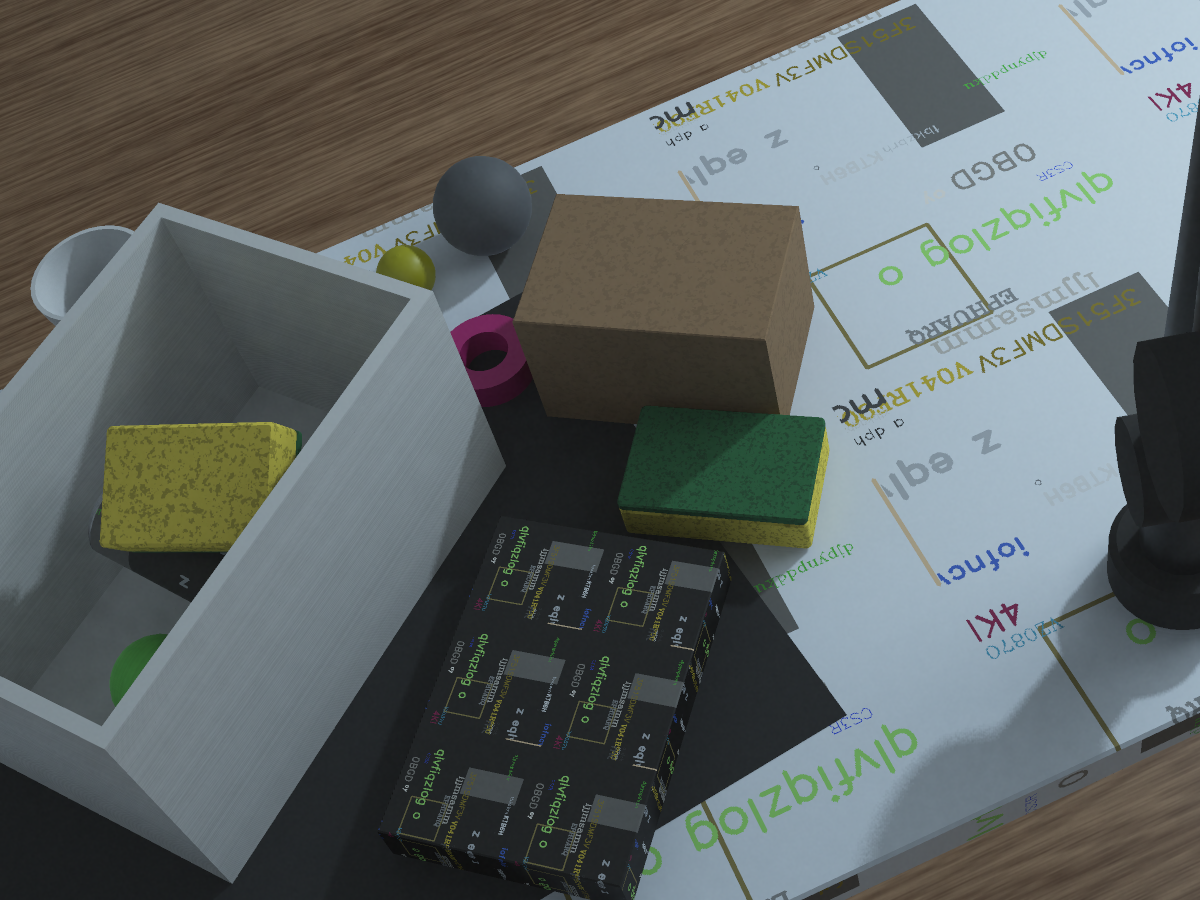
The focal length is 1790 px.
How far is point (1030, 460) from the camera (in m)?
1.046
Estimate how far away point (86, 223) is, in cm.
232.9
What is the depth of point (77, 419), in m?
1.050
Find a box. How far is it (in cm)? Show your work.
Pixel: (665, 307)
Edges: (518, 304), (811, 319)
Apparent span = sqrt((811 - 518)^2 + (319 - 304)^2) = 293 px
True span ≈ 18.6 cm
Distance from the camera = focal length * true span / apparent span = 1790 * 18.6 / 293 = 113.6 cm
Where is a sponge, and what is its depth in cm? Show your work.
Pixel: (725, 476)
Edges: (626, 466), (823, 483)
Apparent span = sqrt((823 - 626)^2 + (483 - 466)^2) = 198 px
True span ≈ 11.6 cm
Distance from the camera = focal length * true span / apparent span = 1790 * 11.6 / 198 = 104.9 cm
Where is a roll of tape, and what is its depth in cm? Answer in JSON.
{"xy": [505, 373], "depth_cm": 113.6}
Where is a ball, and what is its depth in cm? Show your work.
Pixel: (482, 206)
Edges: (482, 156), (482, 255)
Apparent span = 255 - 156 = 99 px
True span ≈ 6.5 cm
Distance from the camera = focal length * true span / apparent span = 1790 * 6.5 / 99 = 117.5 cm
